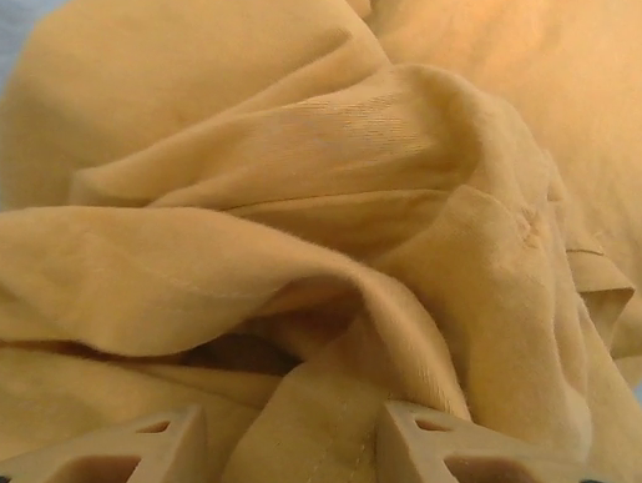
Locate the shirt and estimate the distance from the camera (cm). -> 268,139, 10.9 centimeters
